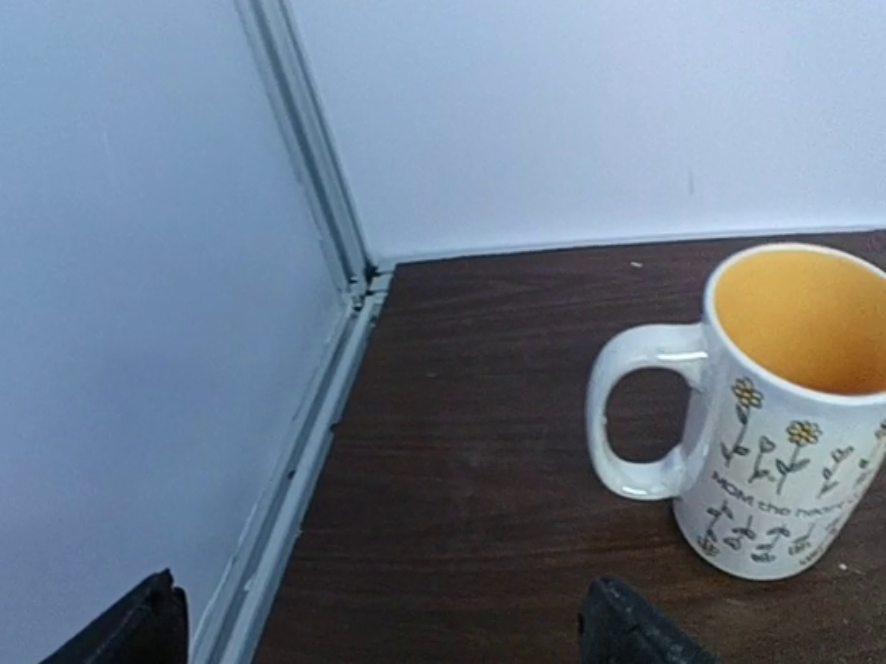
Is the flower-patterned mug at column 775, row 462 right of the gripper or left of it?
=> right
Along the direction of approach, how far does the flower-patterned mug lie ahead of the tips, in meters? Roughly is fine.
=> 0.05
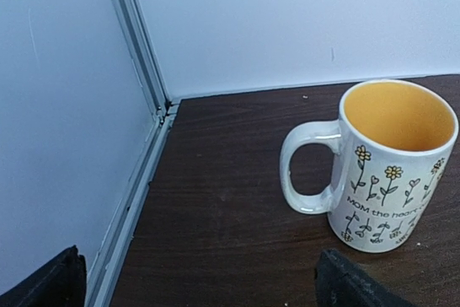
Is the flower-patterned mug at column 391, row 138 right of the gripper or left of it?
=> right
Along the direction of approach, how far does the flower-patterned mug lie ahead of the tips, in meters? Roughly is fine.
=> 0.12
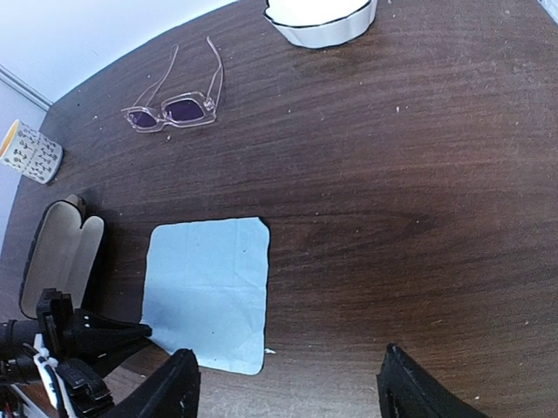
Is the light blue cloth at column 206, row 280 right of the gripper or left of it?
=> left
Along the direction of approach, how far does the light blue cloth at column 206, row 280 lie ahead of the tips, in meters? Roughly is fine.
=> 0.14
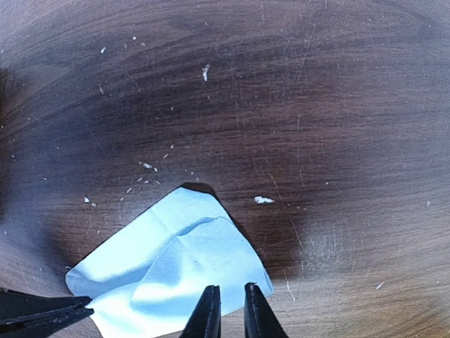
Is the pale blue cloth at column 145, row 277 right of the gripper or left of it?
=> left
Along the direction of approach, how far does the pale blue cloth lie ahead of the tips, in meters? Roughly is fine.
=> 0.03
